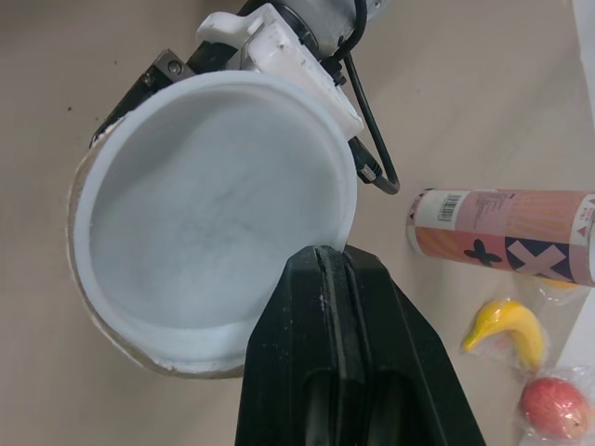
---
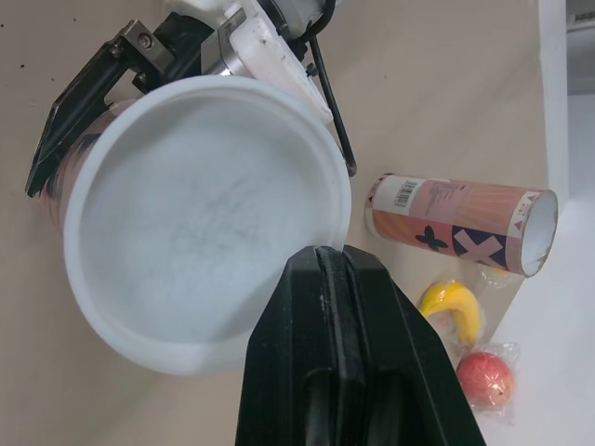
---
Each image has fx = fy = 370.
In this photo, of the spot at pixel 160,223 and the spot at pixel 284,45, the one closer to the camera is the spot at pixel 160,223.
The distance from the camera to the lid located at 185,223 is 0.10 m.
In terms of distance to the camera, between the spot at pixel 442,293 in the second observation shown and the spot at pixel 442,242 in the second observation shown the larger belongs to the spot at pixel 442,293 in the second observation shown.
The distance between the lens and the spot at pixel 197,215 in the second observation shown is 0.10 m.
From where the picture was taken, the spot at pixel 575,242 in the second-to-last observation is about 0.23 m away.
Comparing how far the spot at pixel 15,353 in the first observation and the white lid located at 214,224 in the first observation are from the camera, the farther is the spot at pixel 15,353 in the first observation.
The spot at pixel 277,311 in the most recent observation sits 0.07 m from the camera.
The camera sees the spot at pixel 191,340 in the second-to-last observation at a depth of 0.09 m.
